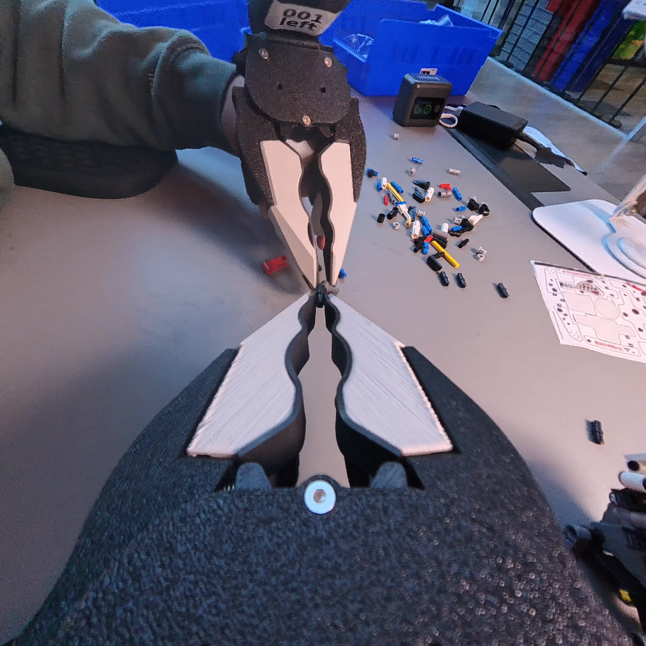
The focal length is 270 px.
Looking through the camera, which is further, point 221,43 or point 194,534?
point 221,43

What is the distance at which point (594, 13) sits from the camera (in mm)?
3011

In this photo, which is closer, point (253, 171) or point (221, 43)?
point (253, 171)

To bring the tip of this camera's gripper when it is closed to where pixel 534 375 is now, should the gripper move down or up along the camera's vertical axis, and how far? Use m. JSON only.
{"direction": "down", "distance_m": 0.057}

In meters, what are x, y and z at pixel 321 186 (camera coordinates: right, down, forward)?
(-0.001, -0.102, 0.203)

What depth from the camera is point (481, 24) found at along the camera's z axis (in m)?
0.54

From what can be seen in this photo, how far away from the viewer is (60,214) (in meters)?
0.25

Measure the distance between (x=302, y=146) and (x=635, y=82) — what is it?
5.47 m

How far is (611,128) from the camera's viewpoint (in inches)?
112.24

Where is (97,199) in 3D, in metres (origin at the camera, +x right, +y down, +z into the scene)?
(-0.224, -0.123, 0.269)

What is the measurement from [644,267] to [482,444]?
1.341 ft

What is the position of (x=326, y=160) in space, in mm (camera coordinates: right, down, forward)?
(3, -116, 193)

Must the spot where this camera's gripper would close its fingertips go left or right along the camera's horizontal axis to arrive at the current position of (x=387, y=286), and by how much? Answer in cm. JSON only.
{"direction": "right", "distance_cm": 6.0}

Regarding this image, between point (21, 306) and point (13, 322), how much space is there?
14 millimetres

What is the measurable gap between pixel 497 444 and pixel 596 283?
33.1 centimetres

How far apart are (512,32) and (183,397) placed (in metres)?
6.00

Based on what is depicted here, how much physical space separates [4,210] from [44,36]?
14.8cm

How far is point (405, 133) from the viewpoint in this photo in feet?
1.48

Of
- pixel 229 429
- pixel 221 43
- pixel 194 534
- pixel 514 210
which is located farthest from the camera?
pixel 221 43

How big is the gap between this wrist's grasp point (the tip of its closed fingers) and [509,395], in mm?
164

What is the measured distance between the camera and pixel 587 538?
5.70 inches

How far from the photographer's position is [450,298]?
0.25 m

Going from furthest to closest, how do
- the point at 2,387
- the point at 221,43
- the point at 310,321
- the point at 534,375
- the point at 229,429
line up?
1. the point at 221,43
2. the point at 534,375
3. the point at 2,387
4. the point at 310,321
5. the point at 229,429

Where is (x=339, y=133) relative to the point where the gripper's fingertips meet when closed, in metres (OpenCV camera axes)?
(0.012, -0.122, 0.042)

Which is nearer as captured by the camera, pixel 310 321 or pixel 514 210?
pixel 310 321

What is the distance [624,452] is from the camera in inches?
7.42

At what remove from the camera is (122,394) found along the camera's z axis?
0.559 ft
